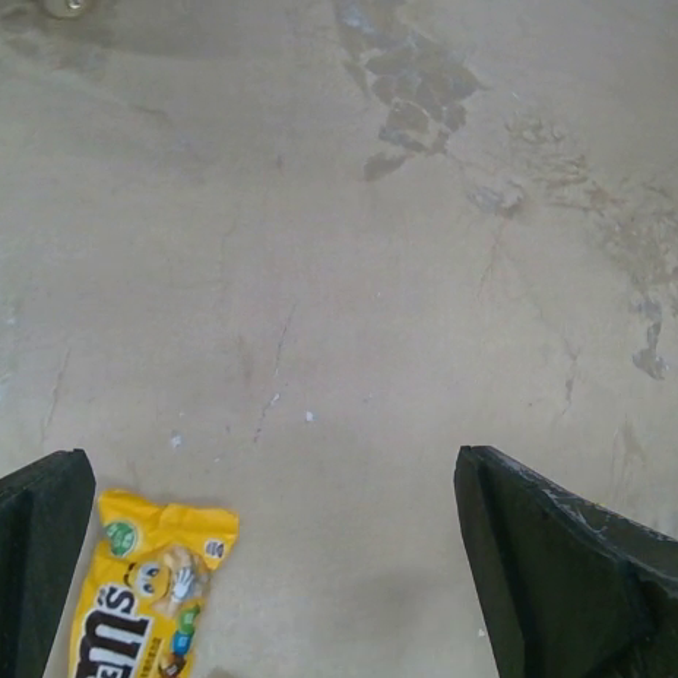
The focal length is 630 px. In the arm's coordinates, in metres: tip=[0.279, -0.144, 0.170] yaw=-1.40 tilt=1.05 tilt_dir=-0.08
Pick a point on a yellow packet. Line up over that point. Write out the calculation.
Yellow packet: pixel (167, 544)
Where the gripper would land: (147, 462)
Error right in the picture ≈ 0.007 m
Error up in the picture ≈ -0.035 m
Picture right, in the arm's axes = (cos(yaw), sin(yaw)) = (cos(-1.40), sin(-1.40)) = (0.170, -0.985)
Picture up, in the arm's axes = (-sin(yaw), cos(yaw)) = (0.985, 0.170)
Move = error right × picture right + error up × picture up = 0.007 × (0.170, -0.985) + (-0.035) × (0.985, 0.170) = (-0.033, -0.013) m
Target = tip + move = (0.279, -0.144) + (-0.033, -0.013) = (0.246, -0.157) m
Length of the move = √((-0.033)² + (-0.013)²) = 0.035 m
Lined up to begin with (within 0.02 m)? 0.035 ≥ 0.02, so no
